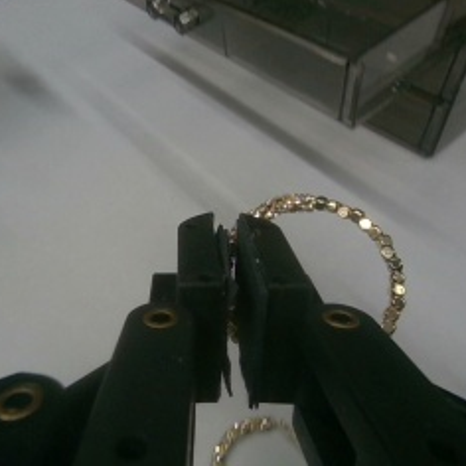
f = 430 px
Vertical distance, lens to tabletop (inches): 8
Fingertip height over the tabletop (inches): 4
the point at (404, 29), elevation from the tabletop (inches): 4
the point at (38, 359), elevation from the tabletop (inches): 0
